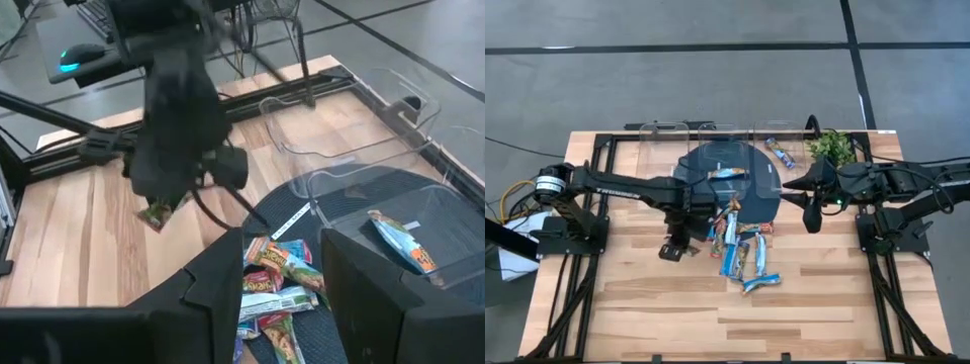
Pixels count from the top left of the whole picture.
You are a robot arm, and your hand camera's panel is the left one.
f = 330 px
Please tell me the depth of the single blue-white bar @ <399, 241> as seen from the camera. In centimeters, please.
Approximately 42.2 cm.
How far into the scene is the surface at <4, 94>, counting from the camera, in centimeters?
Approximately 57.2 cm.
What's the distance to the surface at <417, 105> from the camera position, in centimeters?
Approximately 61.4 cm.
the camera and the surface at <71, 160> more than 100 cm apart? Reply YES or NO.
NO.
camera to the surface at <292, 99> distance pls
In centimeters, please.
Approximately 73.3 cm.
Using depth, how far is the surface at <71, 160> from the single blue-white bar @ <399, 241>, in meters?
Approximately 0.638 m.
